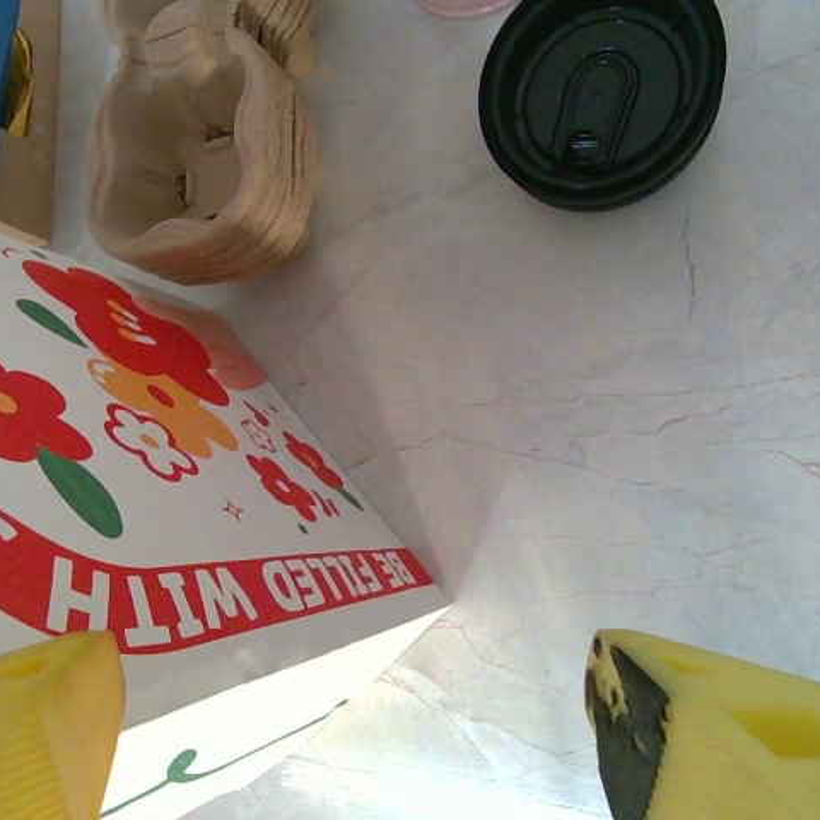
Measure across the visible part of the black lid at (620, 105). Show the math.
Physical size ≈ 8.9 cm
Edges: (480, 105), (718, 105)
Apparent size = 718 − 480 = 238 px
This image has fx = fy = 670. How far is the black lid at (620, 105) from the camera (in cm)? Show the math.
Distance = focal length × physical size / apparent size = 670 × 8.9 / 238 = 25.1 cm
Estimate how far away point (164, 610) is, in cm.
15.3
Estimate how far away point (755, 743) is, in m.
0.062
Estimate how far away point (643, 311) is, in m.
0.279
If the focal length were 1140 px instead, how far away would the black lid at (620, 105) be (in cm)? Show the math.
Distance = focal length × physical size / apparent size = 1140 × 8.9 / 238 = 42.6 cm
